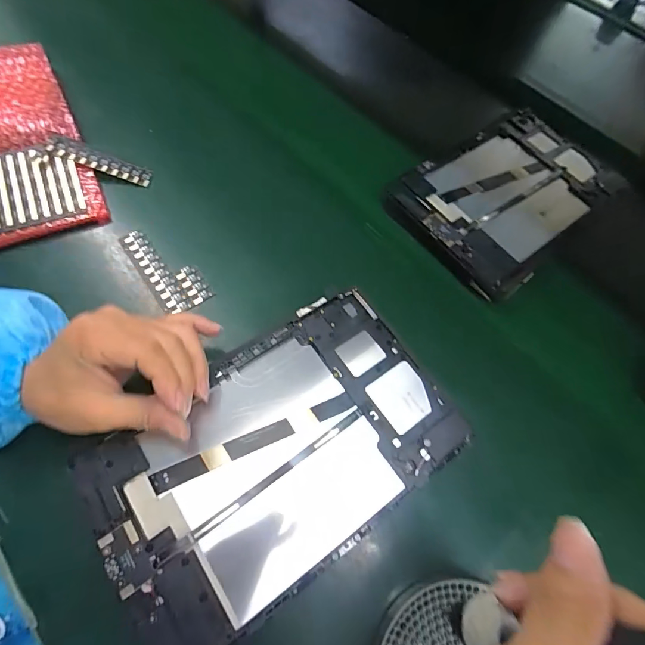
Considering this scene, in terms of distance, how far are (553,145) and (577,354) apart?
0.249m

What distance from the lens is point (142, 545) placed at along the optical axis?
0.235 meters

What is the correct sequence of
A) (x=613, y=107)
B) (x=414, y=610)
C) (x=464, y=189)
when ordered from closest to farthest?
(x=414, y=610) → (x=464, y=189) → (x=613, y=107)

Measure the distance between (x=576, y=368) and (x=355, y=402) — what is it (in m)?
0.216

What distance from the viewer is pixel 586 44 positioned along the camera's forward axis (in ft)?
2.218

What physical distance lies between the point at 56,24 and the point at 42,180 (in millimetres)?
343

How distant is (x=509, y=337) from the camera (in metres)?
0.360

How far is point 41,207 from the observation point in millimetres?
351

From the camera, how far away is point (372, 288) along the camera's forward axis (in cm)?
39.6

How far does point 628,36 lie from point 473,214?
598mm

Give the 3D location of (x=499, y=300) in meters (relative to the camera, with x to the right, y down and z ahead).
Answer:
(0.167, -0.021, 0.368)

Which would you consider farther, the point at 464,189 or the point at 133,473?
the point at 464,189

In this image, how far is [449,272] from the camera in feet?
1.241

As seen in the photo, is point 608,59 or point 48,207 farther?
point 608,59

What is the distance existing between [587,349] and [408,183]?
0.231 m

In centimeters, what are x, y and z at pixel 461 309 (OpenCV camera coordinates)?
(13.2, -1.3, 37.2)

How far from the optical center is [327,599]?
10.40 inches

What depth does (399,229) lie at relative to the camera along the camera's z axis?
1.301 feet

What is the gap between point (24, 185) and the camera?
1.168ft

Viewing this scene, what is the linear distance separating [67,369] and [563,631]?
256 mm

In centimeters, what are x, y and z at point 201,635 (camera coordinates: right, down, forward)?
(-6.7, 17.5, 21.8)

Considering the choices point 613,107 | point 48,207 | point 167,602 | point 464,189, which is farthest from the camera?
point 613,107

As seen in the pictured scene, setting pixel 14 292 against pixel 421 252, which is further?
pixel 421 252
